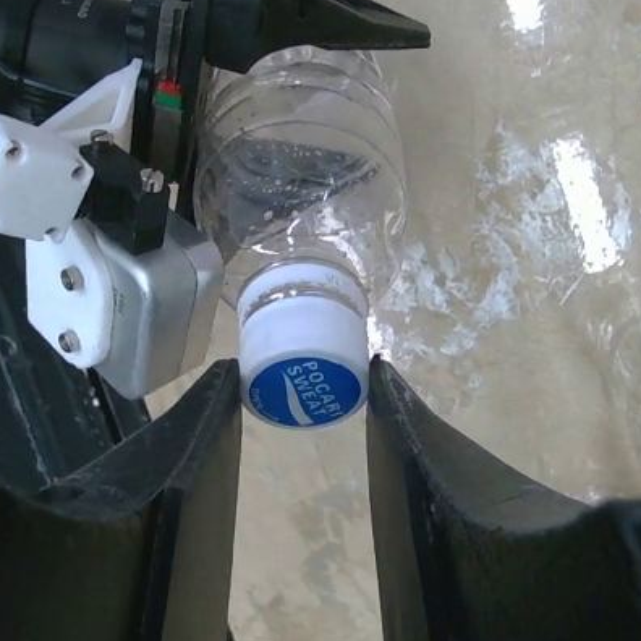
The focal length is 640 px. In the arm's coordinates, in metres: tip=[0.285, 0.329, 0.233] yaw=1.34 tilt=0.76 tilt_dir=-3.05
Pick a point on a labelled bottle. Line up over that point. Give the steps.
Labelled bottle: pixel (300, 186)
Spot straight below the gripper: (304, 371)
Offset right in the image ≈ -0.013 m
Offset up in the image ≈ 0.043 m
Image right, in the arm's axes = (cos(yaw), sin(yaw)) = (cos(1.34), sin(1.34)) = (0.229, 0.973)
Image up, in the arm's axes = (-sin(yaw), cos(yaw)) = (-0.973, 0.229)
Move = offset right × image right + offset up × image up = -0.013 × (0.229, 0.973) + 0.043 × (-0.973, 0.229) = (-0.045, -0.003) m
Target = tip + move = (0.285, 0.329) + (-0.045, -0.003) = (0.240, 0.326) m
Distance to move = √((-0.045)² + (-0.003)²) = 0.045 m
Lined up to begin with (within 0.02 m)? 0.045 ≥ 0.02, so no
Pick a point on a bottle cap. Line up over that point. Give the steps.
Bottle cap: pixel (303, 309)
Spot straight below the gripper: (304, 371)
Offset right in the image ≈ 0.004 m
Offset up in the image ≈ 0.017 m
Image right, in the arm's axes = (cos(yaw), sin(yaw)) = (cos(1.34), sin(1.34)) = (0.229, 0.973)
Image up, in the arm's axes = (-sin(yaw), cos(yaw)) = (-0.973, 0.229)
Move = offset right × image right + offset up × image up = 0.004 × (0.229, 0.973) + 0.017 × (-0.973, 0.229) = (-0.016, 0.008) m
Target = tip + move = (0.285, 0.329) + (-0.016, 0.008) = (0.269, 0.337) m
Distance to move = √((-0.016)² + 0.008²) = 0.018 m
Lined up to begin with (within 0.02 m)? 0.018 < 0.02, so yes
